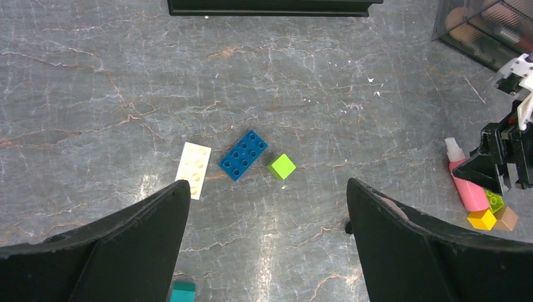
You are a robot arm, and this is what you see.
If air were blown at the teal block at pixel [182, 289] from the photo's middle outward, which way would the teal block at pixel [182, 289] be pushed, right or left? left
Would a robot that believes the green cube at pixel [282, 167] is further left than the teal block at pixel [182, 289] in this view be mistaken? yes
